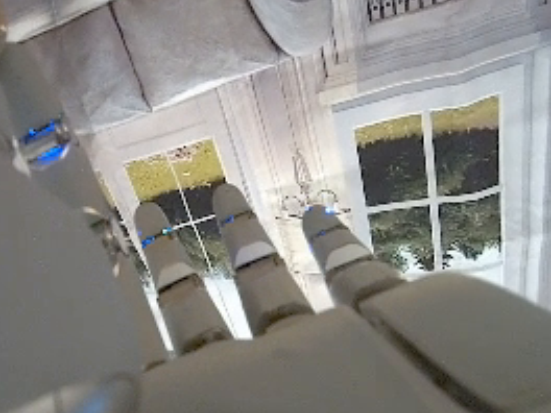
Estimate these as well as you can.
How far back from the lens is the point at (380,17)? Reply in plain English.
The camera is 62.0 cm from the point at (380,17).

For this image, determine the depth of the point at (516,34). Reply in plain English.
Around 64.0 cm.

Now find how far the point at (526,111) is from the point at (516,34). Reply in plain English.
9.6 cm or so.

